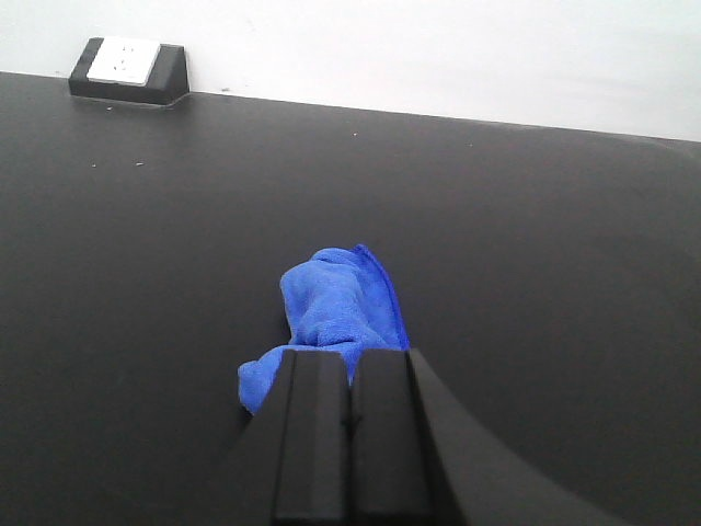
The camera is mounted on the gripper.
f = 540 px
1. What's the camera depth reading for the point at (273, 481)? Reply in plain English.
That's 0.075 m.
2. Taking depth into account, what's the distance between the point at (590, 328) and the point at (383, 220)? Reply in plain English.
It's about 0.212 m.
3. Calculate the distance from the point at (234, 66) to the point at (376, 462). Reply in plain English.
About 0.842 m, straight-line.
4. which is nearer, the point at (234, 66) or the point at (376, 462)
Reply in plain English.
The point at (376, 462) is the nearer one.
